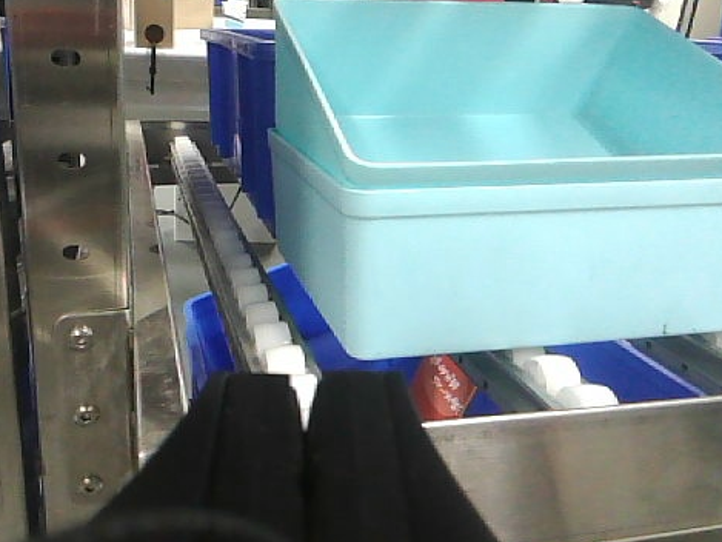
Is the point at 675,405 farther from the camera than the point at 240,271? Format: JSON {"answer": false}
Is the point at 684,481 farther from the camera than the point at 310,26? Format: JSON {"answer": false}
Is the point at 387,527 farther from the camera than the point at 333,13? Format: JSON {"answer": false}
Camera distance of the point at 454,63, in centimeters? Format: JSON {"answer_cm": 62.0}
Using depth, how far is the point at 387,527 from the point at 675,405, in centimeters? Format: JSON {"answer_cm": 33.8}
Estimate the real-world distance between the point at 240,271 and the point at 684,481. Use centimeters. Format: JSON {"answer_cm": 27.5}
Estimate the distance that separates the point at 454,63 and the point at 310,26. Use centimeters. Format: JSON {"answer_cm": 13.2}
